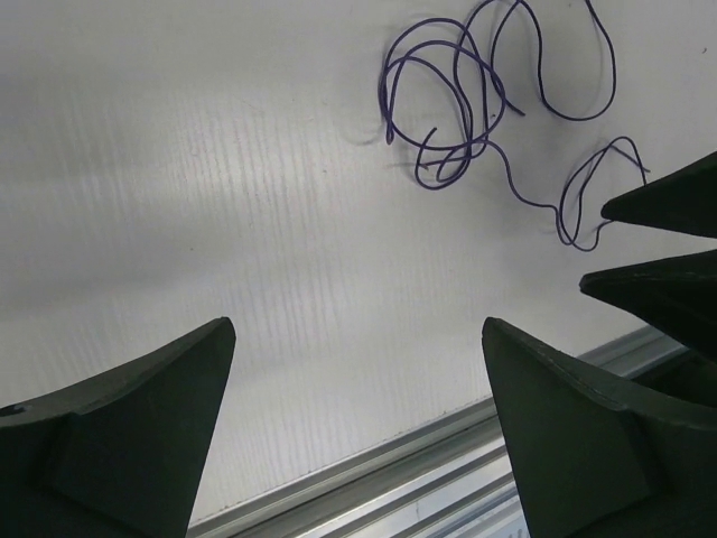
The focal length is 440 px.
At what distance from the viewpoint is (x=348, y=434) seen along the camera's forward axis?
0.899ft

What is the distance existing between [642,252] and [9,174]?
0.433 metres

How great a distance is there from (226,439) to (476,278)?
7.19 inches

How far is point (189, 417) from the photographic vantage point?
0.111m

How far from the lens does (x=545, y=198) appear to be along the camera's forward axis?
0.308m

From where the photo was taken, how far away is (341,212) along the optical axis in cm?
23.9

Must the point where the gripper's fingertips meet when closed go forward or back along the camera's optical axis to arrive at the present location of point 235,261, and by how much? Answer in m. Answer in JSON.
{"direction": "forward", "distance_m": 0.069}

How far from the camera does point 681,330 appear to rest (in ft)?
0.728

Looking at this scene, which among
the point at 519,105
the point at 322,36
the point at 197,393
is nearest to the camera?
the point at 197,393

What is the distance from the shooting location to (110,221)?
0.189 m

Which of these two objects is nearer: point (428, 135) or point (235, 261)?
point (235, 261)

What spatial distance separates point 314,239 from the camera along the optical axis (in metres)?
0.235

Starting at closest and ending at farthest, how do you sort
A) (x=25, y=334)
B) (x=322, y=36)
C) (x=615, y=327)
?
(x=25, y=334) → (x=322, y=36) → (x=615, y=327)

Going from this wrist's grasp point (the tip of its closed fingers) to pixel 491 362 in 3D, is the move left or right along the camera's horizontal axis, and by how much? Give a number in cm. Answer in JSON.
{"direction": "right", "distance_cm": 4.3}

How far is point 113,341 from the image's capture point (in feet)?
0.657

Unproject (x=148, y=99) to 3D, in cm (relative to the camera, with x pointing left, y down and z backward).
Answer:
(9.1, -7.5, -18.6)

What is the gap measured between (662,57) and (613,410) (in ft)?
1.227

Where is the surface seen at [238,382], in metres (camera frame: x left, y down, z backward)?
(0.065, 0.057, -0.233)

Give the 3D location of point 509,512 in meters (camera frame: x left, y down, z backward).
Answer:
(-0.124, 0.198, -0.365)

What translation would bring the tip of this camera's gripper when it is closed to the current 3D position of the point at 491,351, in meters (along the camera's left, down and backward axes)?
(-0.043, 0.007, 0.010)

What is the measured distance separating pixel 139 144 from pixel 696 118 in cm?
42.9

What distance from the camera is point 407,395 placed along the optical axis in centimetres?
28.9

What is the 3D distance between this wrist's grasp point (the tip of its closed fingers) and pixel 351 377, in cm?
12.4

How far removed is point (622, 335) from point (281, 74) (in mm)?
360

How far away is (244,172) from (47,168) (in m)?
0.079

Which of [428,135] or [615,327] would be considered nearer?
[428,135]

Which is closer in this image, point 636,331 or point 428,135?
point 428,135
